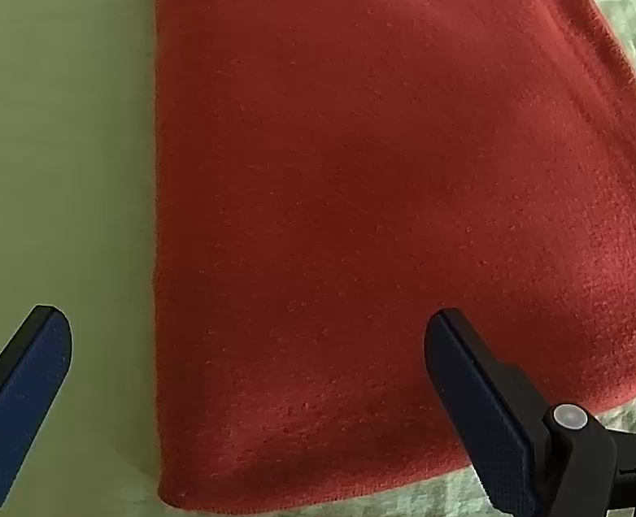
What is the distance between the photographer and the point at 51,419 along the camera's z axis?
0.156 m

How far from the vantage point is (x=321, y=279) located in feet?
0.480

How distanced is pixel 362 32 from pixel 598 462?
158 mm

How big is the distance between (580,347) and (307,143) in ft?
0.383

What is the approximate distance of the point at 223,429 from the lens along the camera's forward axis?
135mm

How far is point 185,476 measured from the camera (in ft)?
0.437

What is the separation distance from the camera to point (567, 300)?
16.1cm

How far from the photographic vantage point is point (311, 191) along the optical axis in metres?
0.152

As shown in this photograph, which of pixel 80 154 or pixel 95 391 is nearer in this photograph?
pixel 95 391

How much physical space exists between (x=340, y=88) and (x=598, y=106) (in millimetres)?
115

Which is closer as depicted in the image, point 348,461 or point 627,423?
point 348,461

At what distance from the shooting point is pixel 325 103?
0.160 metres

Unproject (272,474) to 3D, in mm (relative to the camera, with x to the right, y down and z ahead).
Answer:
(-11, 63, 137)

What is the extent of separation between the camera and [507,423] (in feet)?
0.258

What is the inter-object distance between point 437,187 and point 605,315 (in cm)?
8.1

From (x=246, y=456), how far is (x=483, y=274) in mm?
90

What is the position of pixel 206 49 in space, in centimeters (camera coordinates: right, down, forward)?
(-3.7, -7.1, 15.8)

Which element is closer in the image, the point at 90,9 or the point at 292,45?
the point at 292,45

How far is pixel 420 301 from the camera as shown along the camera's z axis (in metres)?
0.150

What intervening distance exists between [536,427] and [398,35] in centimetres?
14.8

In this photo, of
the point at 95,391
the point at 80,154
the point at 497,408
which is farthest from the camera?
the point at 80,154

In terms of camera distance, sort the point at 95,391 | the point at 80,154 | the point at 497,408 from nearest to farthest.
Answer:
the point at 497,408, the point at 95,391, the point at 80,154

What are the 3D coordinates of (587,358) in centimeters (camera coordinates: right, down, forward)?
(9.4, 3.8, 15.5)
